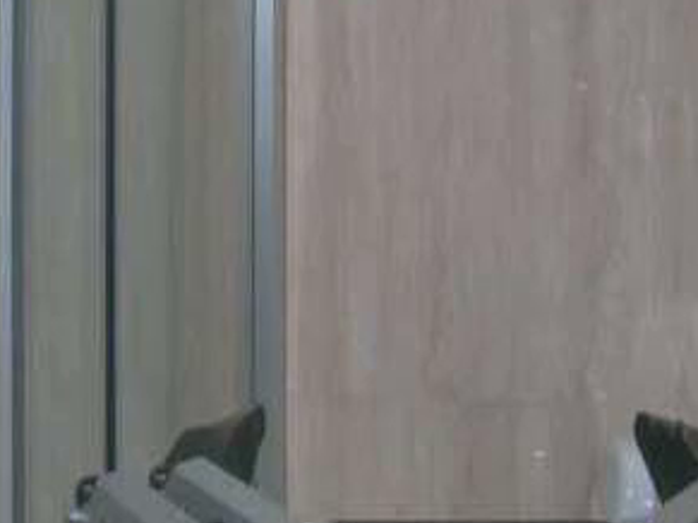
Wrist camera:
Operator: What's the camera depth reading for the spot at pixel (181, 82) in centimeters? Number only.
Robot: 70.5
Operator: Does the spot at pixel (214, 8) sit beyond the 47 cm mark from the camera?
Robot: yep
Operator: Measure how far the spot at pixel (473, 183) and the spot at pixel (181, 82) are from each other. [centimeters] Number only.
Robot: 36.0
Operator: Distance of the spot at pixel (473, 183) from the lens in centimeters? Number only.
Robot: 90.4
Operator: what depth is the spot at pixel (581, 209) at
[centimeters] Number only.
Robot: 87.9
